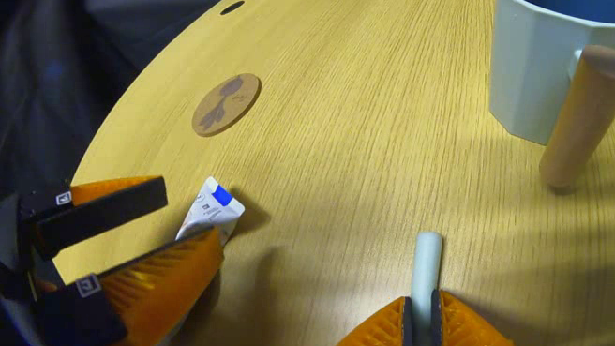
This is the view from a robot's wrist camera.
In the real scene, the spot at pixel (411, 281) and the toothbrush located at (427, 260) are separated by 17 mm, point to point.
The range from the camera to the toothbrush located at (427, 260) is 136 mm.
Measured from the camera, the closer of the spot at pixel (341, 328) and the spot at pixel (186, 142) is the spot at pixel (341, 328).
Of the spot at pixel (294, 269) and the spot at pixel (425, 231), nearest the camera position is the spot at pixel (425, 231).
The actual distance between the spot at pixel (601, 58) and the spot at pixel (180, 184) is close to 306 mm.
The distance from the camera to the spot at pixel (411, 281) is 141 mm.
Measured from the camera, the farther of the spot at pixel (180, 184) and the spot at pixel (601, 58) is the spot at pixel (180, 184).
